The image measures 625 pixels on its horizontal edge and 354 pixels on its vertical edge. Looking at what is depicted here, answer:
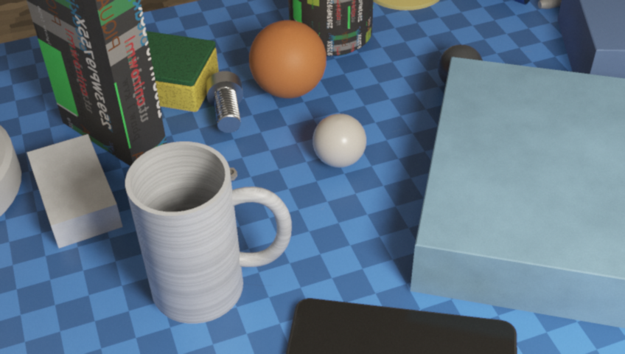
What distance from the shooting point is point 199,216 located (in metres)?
0.519

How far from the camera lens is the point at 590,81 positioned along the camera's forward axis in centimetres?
68.7

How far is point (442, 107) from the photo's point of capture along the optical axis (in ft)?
2.192

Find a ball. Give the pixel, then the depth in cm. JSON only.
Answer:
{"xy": [287, 59], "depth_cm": 71.0}

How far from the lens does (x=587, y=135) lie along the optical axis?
2.109 ft

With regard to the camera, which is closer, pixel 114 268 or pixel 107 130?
pixel 114 268

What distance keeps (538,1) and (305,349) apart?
470 millimetres

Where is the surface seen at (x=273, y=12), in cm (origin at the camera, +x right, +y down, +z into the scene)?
(-3.9, -16.3, 85.1)

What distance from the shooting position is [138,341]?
582 mm

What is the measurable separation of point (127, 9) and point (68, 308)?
21.4 centimetres

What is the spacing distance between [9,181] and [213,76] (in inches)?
7.42

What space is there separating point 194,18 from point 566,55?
35.7cm

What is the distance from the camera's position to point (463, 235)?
57.6 cm

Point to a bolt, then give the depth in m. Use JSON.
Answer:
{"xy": [225, 99], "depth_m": 0.719}

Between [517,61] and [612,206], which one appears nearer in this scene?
[612,206]

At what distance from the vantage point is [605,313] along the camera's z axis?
57.6 centimetres

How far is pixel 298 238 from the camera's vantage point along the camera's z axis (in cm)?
64.4

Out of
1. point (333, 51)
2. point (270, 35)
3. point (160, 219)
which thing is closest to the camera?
point (160, 219)

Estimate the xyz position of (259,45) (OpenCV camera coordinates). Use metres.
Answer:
(-0.045, -0.110, 0.721)
